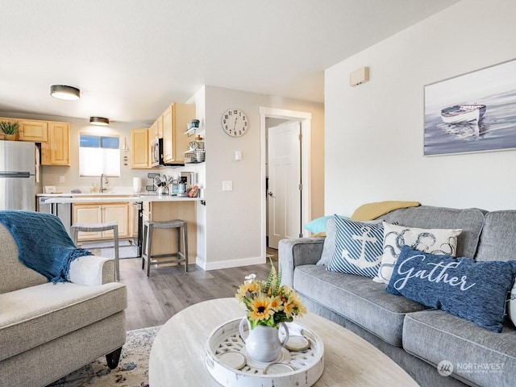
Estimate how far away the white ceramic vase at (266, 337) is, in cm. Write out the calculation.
Endpoints: (239, 334), (289, 334)
Actual span: about 16.4 cm
Span in the image = 289 - 239 = 50 px
Focal length: about 310 px
Depth = focal length * actual span / span in the image = 310 * 16.4 / 50 = 101.7 cm
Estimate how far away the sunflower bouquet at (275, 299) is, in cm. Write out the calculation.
Endpoints: (246, 275), (277, 327)
Actual span: about 19.3 cm
Span in the image = sqrt((277 - 246)^2 + (327 - 275)^2) = 61 px
Depth = focal length * actual span / span in the image = 310 * 19.3 / 61 = 98.1 cm
